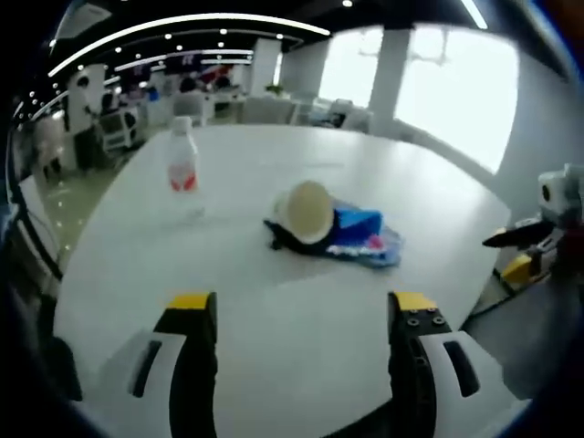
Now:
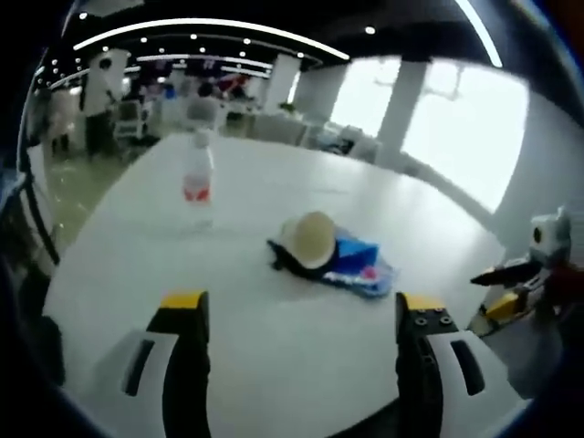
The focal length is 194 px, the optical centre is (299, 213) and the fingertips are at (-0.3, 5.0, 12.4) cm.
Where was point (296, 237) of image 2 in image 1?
[290, 212]
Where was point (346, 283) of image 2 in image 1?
[351, 255]
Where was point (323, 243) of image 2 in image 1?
[320, 215]
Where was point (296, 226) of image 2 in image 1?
[288, 201]
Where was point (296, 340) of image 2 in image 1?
[302, 323]
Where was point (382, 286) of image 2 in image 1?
[390, 256]
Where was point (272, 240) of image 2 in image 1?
[268, 219]
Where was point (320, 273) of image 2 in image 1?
[322, 247]
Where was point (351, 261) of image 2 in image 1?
[354, 231]
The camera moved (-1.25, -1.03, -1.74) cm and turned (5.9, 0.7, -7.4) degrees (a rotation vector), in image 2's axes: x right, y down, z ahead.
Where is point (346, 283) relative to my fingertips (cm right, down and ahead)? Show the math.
In image 1: (351, 255)
Lens distortion: small
Corrected for the turn = (351, 255) rotated by (-5.9, -0.7, 7.4) degrees = (343, 283)
Parallax in x = 343 − 346 = -3 px, too small to triangulate
Estimated depth ≈ 30.3 cm
Right of the camera ≈ 7.8 cm
Down from the camera ≈ 11.7 cm
From the fingertips = (right, down, depth) − fingertips = (7.8, 11.7, 30.3) − (-0.3, 5.0, 12.4) = (8.1, 6.7, 17.9) cm
Is that point where the fingertips would close? no
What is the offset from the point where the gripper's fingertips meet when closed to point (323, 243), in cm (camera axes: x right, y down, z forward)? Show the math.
In image 1: (320, 215)
Lens distortion: small
Corrected for the turn = (320, 215) rotated by (-5.9, -0.7, 7.4) degrees = (316, 238)
Parallax in x = 316 − 323 = -7 px, too small to triangulate
Estimated depth ≈ 26.9 cm
Right of the camera = (x − centre x) × depth ÷ focal length = (323 − 299) × 26.9 ÷ 194 = 3.3 cm
Down from the camera = (y − centre y) × depth ÷ focal length = (243 − 213) × 26.9 ÷ 194 = 4.2 cm
From the fingertips = (right, down, depth) − fingertips = (3.3, 4.2, 26.9) − (-0.3, 5.0, 12.4) = (3.6, -0.8, 14.5) cm
Is that point where the fingertips would close? no
